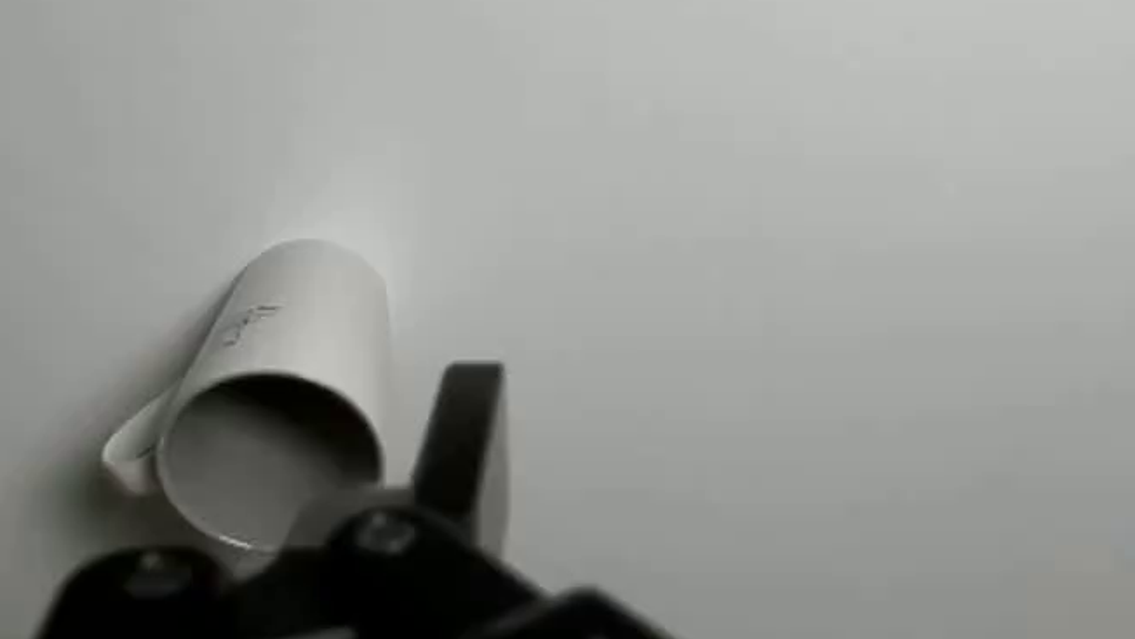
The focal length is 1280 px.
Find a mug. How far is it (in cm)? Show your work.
Position in the image: (256, 437)
Edges: (191, 527), (384, 282)
Span in pixels = sqrt((384 - 191)^2 + (527 - 282)^2) = 312 px
Real span ≈ 13.6 cm
Distance = focal length * real span / span in pixels = 1280 * 13.6 / 312 = 55.8 cm
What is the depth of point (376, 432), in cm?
47.5
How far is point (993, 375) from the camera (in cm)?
66.0
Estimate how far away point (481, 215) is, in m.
0.585
